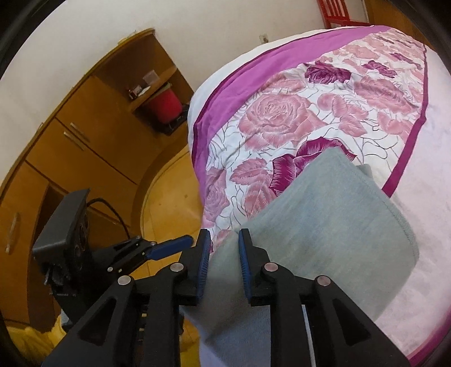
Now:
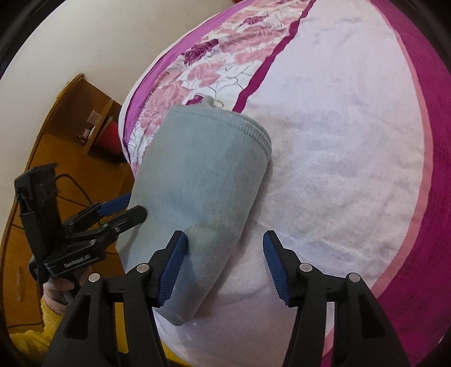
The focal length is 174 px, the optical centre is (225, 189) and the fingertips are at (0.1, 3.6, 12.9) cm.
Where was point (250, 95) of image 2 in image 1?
[397, 187]
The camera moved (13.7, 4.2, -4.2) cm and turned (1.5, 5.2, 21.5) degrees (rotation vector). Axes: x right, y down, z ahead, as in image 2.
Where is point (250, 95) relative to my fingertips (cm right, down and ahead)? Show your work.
In image 1: (397, 187)
Lens distortion: too large to triangulate
Depth by eye ≈ 18.3 cm
Right of the camera ≈ 2.9 cm
Down from the camera ≈ -11.2 cm
From the fingertips = (right, down, depth) - fingertips = (2.9, -11.2, 18.3) - (0.1, 3.6, 12.9) = (2.8, -14.8, 5.4) cm
Between the fingers? no
